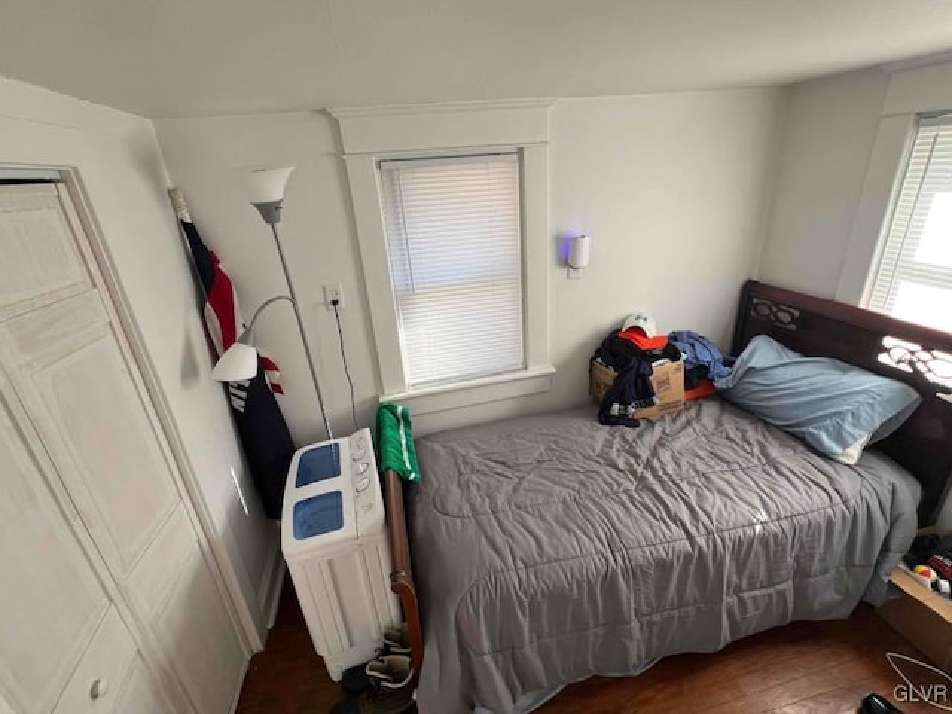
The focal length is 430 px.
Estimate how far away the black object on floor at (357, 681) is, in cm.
159.6
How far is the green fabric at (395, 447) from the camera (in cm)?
196.3
